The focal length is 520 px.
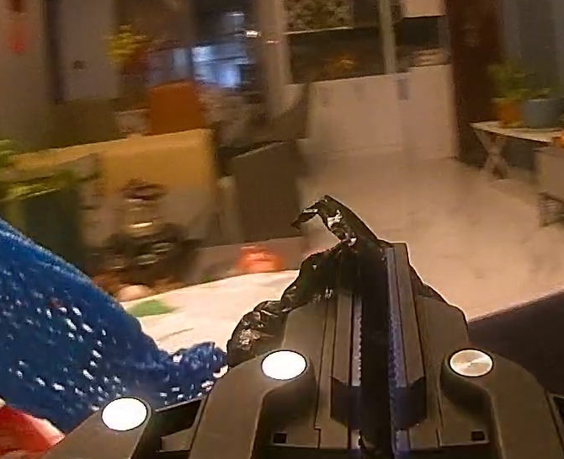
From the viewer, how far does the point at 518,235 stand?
2.236 meters

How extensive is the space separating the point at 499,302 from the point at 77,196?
139.5 cm

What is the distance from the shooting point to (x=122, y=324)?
178 mm

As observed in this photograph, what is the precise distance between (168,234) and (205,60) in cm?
415.8

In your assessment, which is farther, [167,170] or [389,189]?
[389,189]

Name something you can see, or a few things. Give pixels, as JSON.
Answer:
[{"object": "crumpled black plastic bag", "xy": [330, 261]}, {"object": "blue foam fruit net", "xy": [14, 295]}]

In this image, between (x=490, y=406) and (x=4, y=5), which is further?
(x=4, y=5)

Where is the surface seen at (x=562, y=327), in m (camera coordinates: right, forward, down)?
(0.233, 0.394, 0.092)

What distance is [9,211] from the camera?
26.62 inches

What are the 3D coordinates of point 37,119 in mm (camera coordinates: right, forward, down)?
(-2184, 4167, -861)

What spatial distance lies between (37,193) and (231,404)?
76.1cm

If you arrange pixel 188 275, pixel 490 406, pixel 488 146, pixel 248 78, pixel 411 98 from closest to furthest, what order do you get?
pixel 490 406 < pixel 188 275 < pixel 488 146 < pixel 411 98 < pixel 248 78

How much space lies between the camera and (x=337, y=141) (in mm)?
5050

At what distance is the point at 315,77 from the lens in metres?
4.956

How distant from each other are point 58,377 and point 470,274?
1.962 metres

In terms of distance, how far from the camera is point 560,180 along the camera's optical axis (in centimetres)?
201.9

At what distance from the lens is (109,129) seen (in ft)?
10.197

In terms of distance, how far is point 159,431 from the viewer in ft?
0.262
